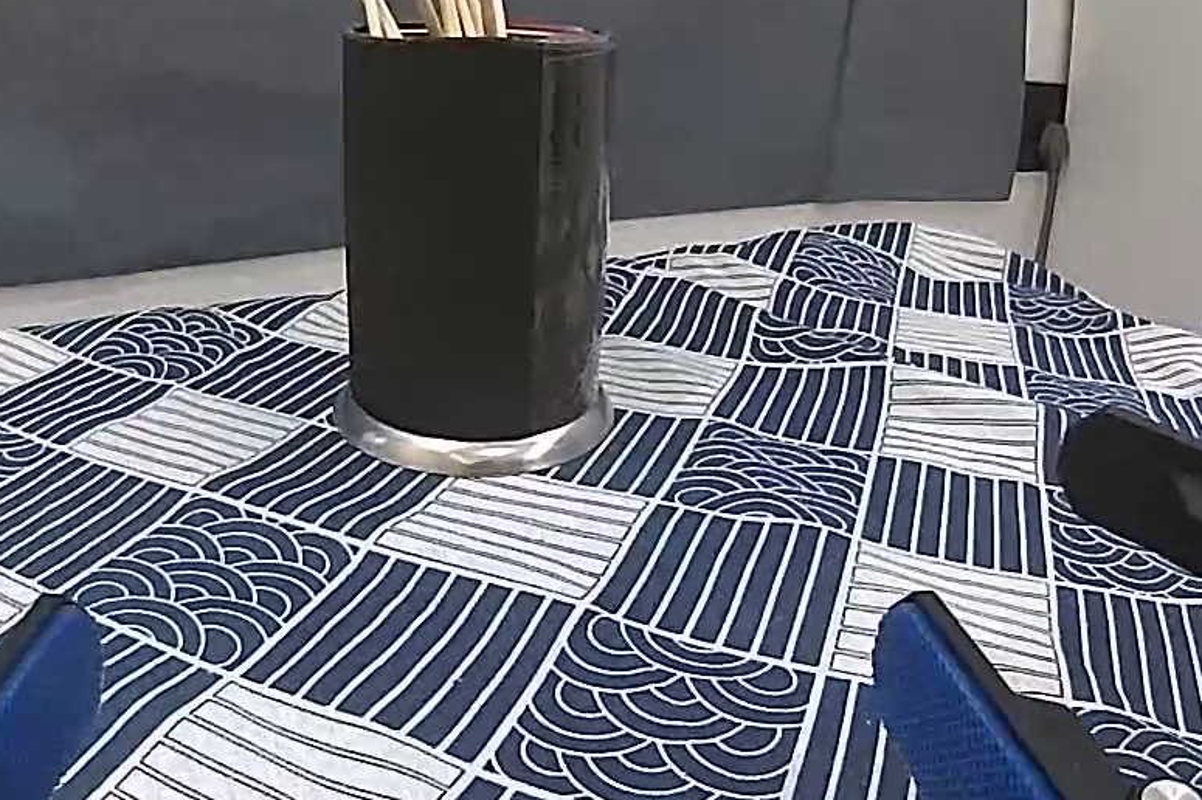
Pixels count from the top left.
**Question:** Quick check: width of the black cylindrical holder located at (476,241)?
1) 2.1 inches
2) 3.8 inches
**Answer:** 2

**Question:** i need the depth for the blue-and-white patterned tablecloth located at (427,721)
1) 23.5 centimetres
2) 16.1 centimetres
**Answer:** 1

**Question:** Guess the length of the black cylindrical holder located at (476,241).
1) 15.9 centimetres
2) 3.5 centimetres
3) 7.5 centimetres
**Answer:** 1

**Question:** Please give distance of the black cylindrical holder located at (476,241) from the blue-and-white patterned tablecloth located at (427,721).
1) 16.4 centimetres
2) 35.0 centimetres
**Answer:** 1

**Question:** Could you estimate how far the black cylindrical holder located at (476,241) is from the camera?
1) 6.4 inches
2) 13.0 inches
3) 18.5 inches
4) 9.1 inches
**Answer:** 2

